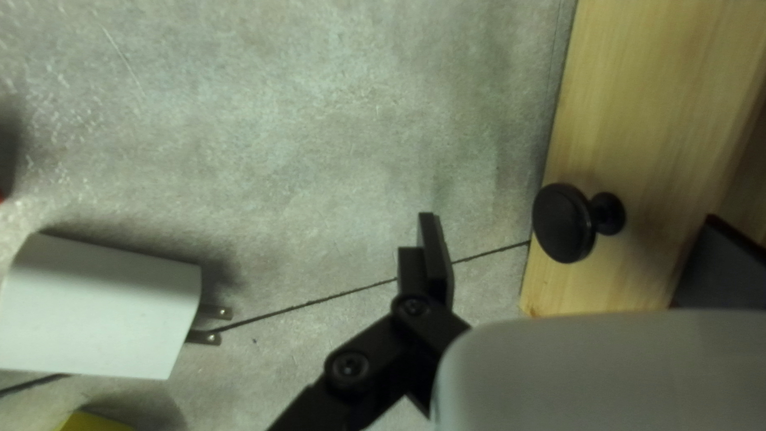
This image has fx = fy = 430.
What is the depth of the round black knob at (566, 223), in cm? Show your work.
Real size ~ 3.3 cm
Edge pixels: (532, 216), (614, 234)
Size in pixels = sqrt((614 - 532)**2 + (234 - 216)**2) = 84 px
Depth = focal length * real size / size in pixels = 430 * 3.3 / 84 = 16.9 cm
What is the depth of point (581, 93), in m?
0.172
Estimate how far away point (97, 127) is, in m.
0.131
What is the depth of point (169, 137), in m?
0.140
